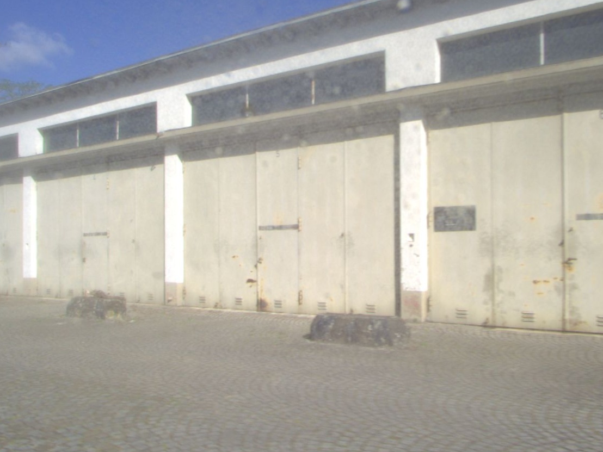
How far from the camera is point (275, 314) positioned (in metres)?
11.0

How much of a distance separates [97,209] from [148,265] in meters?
2.43

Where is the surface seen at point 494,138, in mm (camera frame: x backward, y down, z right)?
(-8863, -1393, 3212)

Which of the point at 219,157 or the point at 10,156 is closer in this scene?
the point at 219,157

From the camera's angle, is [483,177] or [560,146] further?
[483,177]

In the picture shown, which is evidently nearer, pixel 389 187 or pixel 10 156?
pixel 389 187

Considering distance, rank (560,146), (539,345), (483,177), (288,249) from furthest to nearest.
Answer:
(288,249) → (483,177) → (560,146) → (539,345)

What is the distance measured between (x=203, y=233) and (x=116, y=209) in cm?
311

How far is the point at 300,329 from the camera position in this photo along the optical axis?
9.33 metres

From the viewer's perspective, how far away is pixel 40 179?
16.0 m

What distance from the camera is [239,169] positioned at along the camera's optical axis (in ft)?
38.9

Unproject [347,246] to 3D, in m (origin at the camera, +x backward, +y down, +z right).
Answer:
(-10.29, 0.39, 0.89)

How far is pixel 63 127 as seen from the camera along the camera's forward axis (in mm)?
15499

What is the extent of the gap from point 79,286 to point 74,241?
124cm

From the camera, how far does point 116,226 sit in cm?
1405

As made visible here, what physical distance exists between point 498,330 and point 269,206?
518cm

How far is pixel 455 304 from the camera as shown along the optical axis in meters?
9.09

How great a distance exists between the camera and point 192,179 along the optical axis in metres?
12.6

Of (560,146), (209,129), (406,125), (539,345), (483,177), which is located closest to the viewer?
(539,345)

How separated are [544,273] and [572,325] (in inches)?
33.9

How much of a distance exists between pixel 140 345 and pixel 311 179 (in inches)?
184

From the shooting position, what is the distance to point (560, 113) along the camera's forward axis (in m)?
8.36

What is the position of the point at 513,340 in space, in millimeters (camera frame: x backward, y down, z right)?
(-8156, 1707, 3278)
